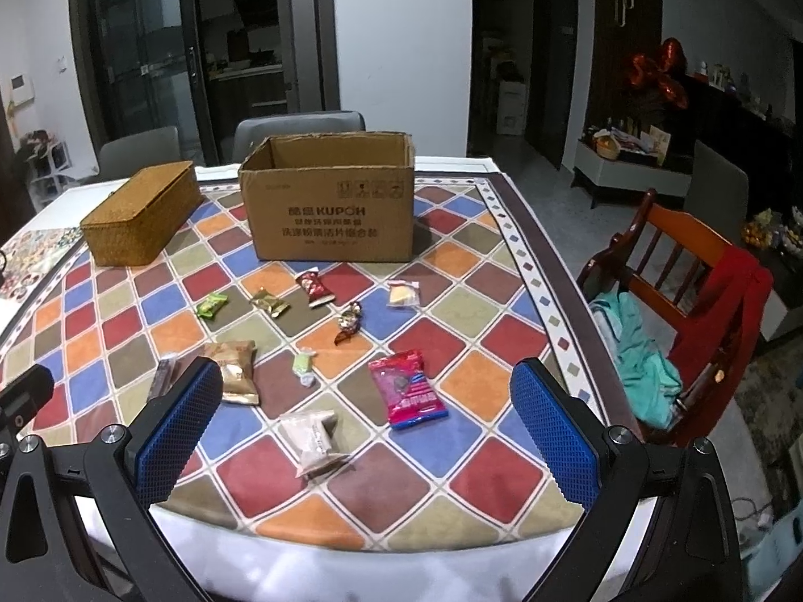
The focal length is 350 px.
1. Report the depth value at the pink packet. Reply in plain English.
The photo places the pink packet at a depth of 331 mm.
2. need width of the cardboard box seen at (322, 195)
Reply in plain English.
The true width of the cardboard box seen at (322, 195) is 229 mm.
